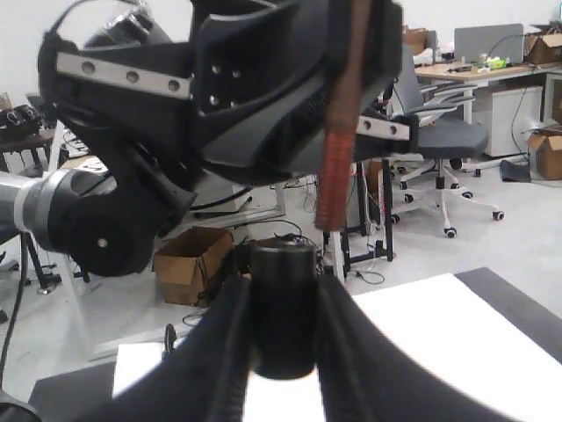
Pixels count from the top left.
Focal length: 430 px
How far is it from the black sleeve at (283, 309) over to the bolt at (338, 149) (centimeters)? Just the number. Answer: 4.4
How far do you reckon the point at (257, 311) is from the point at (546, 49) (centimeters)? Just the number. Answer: 380.7
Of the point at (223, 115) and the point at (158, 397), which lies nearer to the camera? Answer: point at (158, 397)
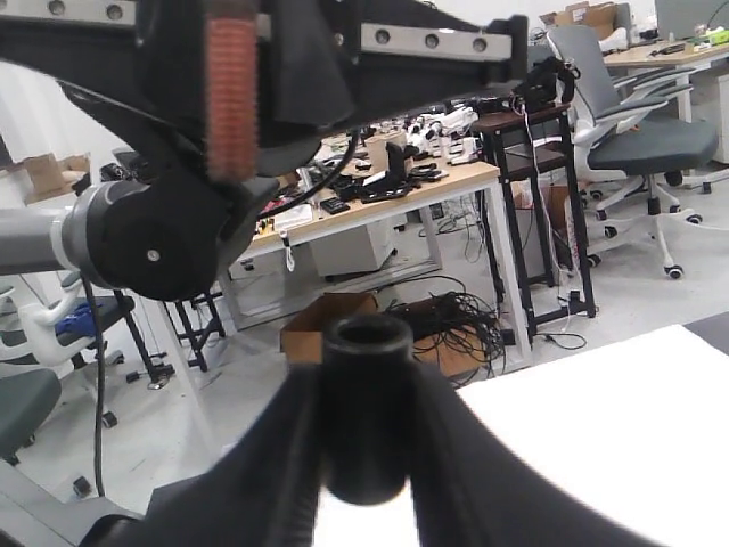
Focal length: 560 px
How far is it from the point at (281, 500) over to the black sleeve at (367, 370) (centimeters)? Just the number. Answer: 3.6
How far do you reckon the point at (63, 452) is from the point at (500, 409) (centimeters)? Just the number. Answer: 222.4
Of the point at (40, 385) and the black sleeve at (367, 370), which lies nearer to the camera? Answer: black sleeve at (367, 370)
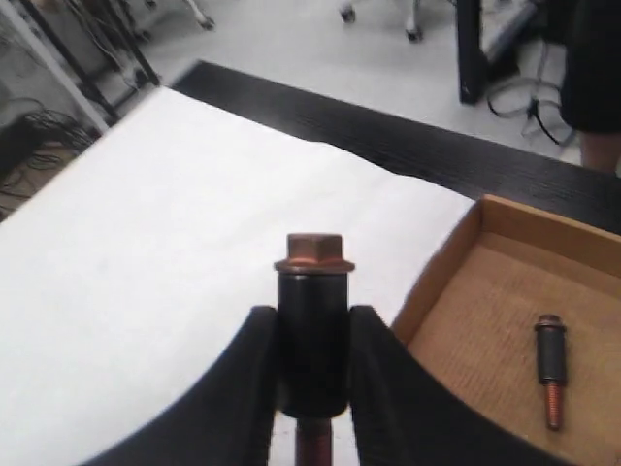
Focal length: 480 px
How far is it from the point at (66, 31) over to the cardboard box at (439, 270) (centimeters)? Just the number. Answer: 220.8
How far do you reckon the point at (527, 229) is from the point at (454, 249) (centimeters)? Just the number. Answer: 5.7
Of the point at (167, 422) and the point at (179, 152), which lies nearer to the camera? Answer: point at (167, 422)
